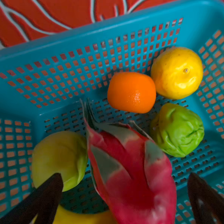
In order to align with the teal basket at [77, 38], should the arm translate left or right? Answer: Pretty sure it's left.
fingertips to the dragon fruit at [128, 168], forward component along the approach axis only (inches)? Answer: About 1.0 in, forward only.
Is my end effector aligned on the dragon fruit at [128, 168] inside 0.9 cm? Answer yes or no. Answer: No
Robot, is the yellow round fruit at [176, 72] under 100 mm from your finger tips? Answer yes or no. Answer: No
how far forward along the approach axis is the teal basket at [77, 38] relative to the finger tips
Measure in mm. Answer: Approximately 108 mm.
